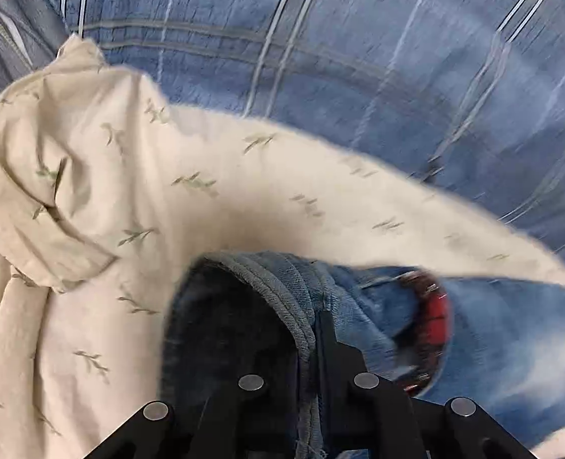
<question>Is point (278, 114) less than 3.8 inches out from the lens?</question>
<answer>nope</answer>
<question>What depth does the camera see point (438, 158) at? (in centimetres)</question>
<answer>17.1 centimetres</answer>
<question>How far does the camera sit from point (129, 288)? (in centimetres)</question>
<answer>12.4 centimetres</answer>
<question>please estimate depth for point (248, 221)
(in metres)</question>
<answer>0.146 metres</answer>
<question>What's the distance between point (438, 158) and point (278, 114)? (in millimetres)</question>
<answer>99 millimetres</answer>
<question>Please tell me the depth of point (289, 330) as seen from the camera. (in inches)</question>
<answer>3.9 inches</answer>
